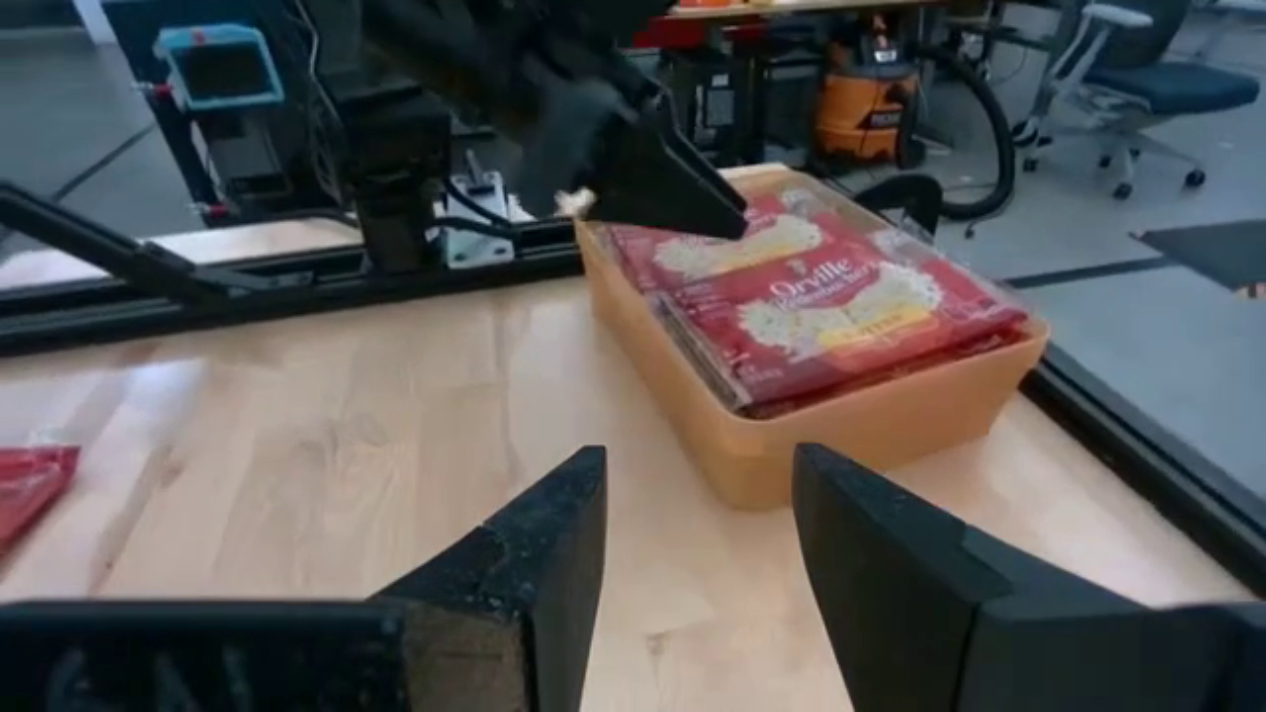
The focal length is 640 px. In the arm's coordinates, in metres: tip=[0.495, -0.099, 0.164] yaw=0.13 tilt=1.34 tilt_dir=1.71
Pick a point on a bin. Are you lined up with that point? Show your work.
Bin: at (871, 424)
Going straight down, the gripper lands: below the picture
Error right in the picture ≈ 0.092 m
Error up in the picture ≈ 0.145 m
Picture right, in the arm's axes = (cos(yaw), sin(yaw)) = (cos(0.13), sin(0.13)) = (0.992, 0.130)
Picture up, in the arm's axes = (-sin(yaw), cos(yaw)) = (-0.130, 0.992)
Move = error right * picture right + error up * picture up = 0.092 * (0.992, 0.130) + 0.145 * (-0.130, 0.992) = (0.072, 0.156) m
Target = tip + move = (0.495, -0.099) + (0.072, 0.156) = (0.567, 0.057) m
Distance to move = sqrt(0.072^2 + 0.156^2) = 0.172 m
Lined up (within 0.02 m)? 0.172 >= 0.02, so no
